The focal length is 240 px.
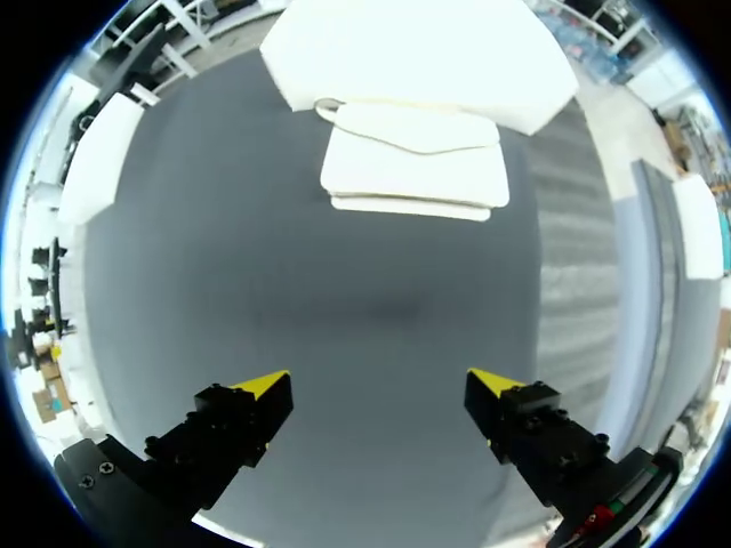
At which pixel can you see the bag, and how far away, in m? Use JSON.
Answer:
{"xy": [418, 159], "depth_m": 0.221}

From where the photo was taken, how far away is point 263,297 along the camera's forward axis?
29.3 cm

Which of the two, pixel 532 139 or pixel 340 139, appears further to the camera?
pixel 532 139

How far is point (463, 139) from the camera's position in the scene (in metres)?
0.219

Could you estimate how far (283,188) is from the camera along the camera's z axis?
29.1 centimetres

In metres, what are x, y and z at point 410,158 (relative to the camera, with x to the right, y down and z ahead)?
(0.034, -0.127, 0.221)

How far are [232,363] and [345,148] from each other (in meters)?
0.322

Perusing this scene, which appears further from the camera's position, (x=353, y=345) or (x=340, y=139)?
(x=353, y=345)

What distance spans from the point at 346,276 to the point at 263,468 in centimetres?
37.0

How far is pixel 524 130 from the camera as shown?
272mm

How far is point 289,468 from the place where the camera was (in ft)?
0.962

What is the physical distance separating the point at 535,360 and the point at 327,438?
0.317 metres

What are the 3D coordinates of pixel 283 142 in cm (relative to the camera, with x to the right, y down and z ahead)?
(-13.6, -20.5, 29.0)

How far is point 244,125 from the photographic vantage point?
0.292 metres

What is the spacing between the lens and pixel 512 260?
0.280 meters

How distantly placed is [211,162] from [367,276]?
0.325 m

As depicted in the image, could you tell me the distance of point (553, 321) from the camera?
0.910ft
